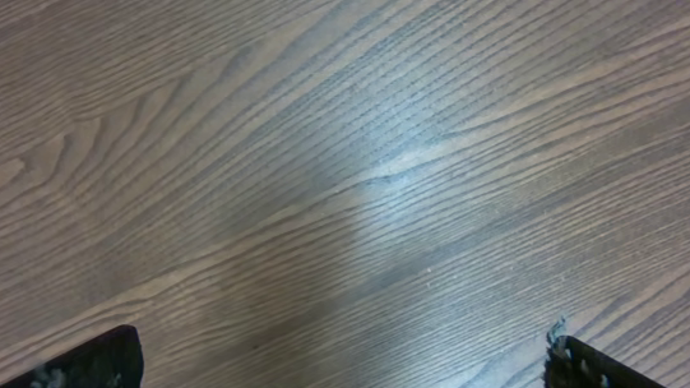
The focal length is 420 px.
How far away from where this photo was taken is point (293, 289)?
302mm

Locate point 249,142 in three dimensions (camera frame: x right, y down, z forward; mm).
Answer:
(-69, -37, 303)

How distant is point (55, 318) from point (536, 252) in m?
0.36

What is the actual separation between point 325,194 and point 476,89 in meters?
0.13

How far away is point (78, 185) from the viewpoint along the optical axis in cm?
30.5

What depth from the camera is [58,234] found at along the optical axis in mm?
305

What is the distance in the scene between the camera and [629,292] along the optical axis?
11.70 inches

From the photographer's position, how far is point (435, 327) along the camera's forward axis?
0.30 m

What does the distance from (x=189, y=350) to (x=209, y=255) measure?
7.2cm

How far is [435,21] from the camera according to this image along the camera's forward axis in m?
0.30

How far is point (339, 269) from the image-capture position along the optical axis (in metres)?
0.30

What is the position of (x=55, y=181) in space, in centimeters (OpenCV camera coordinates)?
(-21.3, -0.9, 30.6)

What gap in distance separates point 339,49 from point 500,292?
0.697ft

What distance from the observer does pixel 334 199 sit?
0.30m

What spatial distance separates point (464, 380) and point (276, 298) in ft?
0.50

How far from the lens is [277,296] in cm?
30.2

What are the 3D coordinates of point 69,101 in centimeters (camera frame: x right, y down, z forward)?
(-20.2, -6.8, 30.6)

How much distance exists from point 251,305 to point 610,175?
27.9 cm
